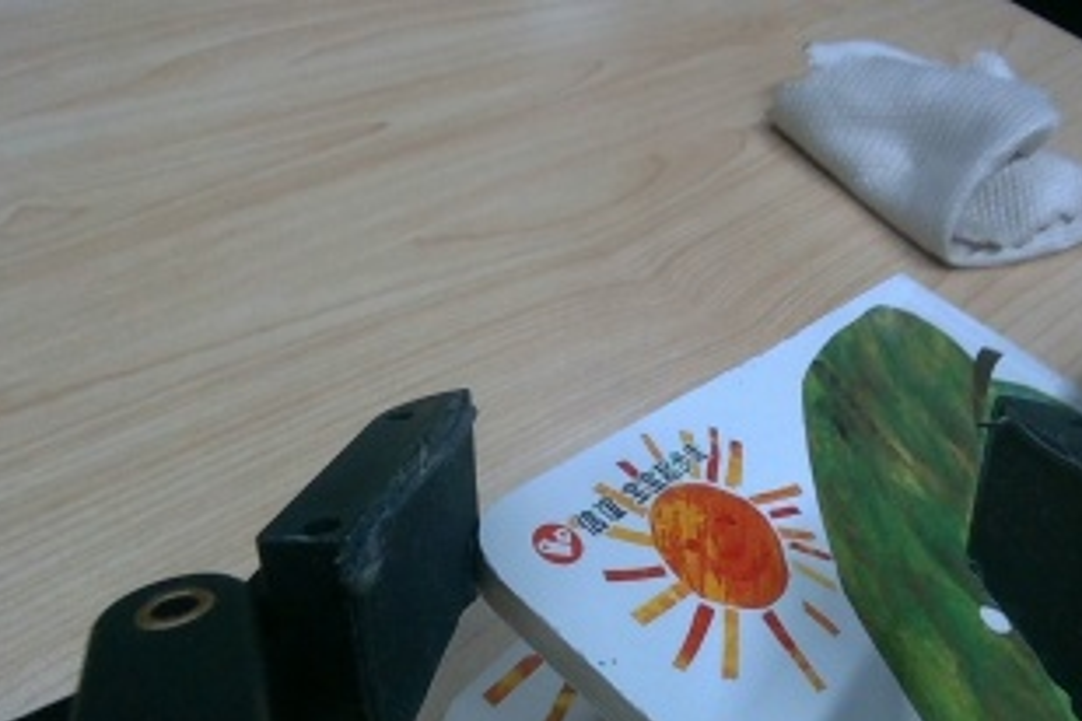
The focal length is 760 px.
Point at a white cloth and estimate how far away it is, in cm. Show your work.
Pixel: (922, 131)
Edges: (820, 45), (1079, 243)
Size in the image = sqrt((1079 - 820)^2 + (243 - 45)^2) = 326 px
True size ≈ 12.4 cm
Depth = focal length * true size / size in the image = 760 * 12.4 / 326 = 28.9 cm
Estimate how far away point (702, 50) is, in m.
0.332
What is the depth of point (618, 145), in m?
0.272
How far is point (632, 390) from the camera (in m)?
0.200
